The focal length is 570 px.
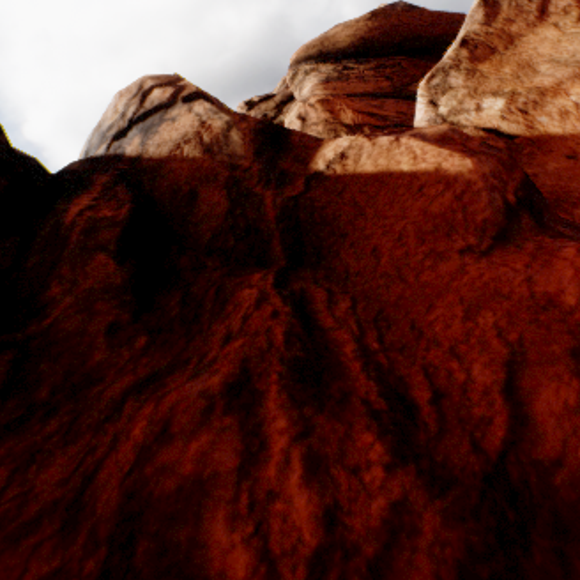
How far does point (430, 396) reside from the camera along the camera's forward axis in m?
3.38

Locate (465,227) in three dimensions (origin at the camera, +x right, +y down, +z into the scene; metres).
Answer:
(1.41, -0.51, 4.36)

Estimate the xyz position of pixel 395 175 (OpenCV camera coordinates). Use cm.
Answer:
(96, -105, 495)

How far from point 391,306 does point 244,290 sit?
108 cm

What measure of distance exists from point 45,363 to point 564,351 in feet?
11.3

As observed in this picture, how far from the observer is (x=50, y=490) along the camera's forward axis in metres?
3.20

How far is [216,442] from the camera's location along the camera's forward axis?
10.2 ft

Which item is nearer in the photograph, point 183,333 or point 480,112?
point 183,333

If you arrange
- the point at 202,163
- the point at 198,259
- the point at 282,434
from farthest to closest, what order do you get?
the point at 202,163, the point at 198,259, the point at 282,434

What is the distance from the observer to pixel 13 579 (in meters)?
2.70

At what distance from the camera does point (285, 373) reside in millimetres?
3411

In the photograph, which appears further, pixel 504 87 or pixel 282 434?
pixel 504 87

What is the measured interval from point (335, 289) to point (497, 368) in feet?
4.91

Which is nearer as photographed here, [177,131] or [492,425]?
[492,425]

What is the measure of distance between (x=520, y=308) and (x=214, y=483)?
81.6 inches

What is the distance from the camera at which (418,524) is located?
2.78 meters

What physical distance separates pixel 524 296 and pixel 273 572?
7.08 ft

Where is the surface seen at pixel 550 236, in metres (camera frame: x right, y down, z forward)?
(2.10, -0.44, 4.35)

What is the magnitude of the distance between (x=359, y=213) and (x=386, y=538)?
281 centimetres

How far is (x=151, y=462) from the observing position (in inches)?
122

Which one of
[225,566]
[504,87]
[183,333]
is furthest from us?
[504,87]

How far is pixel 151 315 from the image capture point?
4.77 m

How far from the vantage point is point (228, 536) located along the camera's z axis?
2821 millimetres
